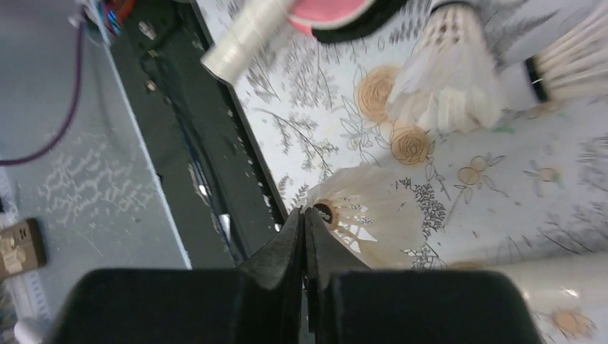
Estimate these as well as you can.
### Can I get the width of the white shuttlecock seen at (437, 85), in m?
0.059

